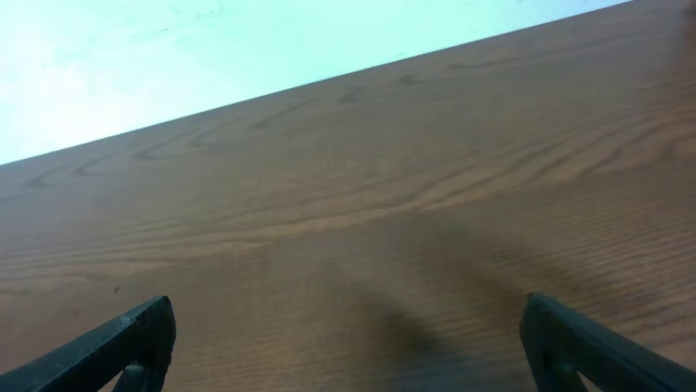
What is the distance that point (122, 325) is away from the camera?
2.98 inches

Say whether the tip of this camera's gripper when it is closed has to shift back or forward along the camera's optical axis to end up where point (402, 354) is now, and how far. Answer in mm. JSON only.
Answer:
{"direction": "forward", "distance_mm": 136}

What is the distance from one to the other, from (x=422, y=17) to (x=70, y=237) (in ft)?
1.875

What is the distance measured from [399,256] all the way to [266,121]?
32.9 cm

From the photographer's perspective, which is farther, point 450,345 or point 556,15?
point 556,15

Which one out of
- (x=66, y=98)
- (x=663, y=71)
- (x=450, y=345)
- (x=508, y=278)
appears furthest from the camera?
(x=66, y=98)

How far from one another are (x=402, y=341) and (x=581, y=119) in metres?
0.299

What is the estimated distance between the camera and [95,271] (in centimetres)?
36.8

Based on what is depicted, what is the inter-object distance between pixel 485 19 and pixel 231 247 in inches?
20.04

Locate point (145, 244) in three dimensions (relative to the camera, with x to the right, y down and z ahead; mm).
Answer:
(-217, 54, 382)

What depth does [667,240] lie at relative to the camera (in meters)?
0.246

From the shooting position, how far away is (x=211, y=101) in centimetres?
61.1

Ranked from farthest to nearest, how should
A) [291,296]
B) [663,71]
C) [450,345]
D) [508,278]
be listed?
[663,71]
[291,296]
[508,278]
[450,345]

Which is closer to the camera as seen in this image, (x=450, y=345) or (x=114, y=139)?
(x=450, y=345)

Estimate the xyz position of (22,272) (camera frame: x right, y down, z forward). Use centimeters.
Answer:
(-36.5, 8.9, 39.6)

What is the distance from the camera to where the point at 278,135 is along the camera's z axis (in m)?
0.489

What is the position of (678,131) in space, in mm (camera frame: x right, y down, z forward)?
(304, -58, 319)

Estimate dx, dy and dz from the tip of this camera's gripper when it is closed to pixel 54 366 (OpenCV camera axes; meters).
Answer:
(-0.050, -0.005, -0.035)

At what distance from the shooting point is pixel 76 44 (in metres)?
0.539

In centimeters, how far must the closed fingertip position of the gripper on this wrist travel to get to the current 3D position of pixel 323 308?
18.5

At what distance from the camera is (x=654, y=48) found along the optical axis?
1.410 ft

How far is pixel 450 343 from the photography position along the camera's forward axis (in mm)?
229

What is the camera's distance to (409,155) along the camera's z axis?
38.7 cm

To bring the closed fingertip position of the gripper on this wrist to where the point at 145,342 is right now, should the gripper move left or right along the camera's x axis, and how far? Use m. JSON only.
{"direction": "left", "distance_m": 0.047}

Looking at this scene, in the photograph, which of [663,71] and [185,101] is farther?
[185,101]

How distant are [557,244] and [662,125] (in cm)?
18.4

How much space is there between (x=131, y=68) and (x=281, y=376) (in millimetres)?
554
